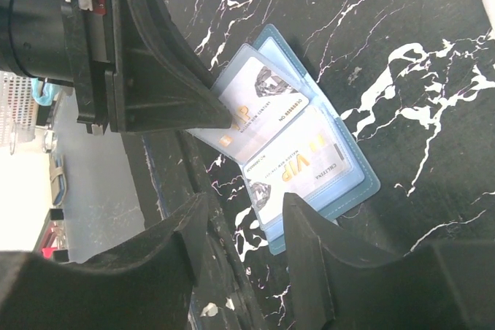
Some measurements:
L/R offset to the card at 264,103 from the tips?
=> About 15 mm to the right, I think.
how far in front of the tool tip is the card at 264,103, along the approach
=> Something like 104 mm.
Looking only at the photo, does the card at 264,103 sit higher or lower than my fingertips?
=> The card at 264,103 is higher in the photo.
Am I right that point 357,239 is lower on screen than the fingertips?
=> Yes.
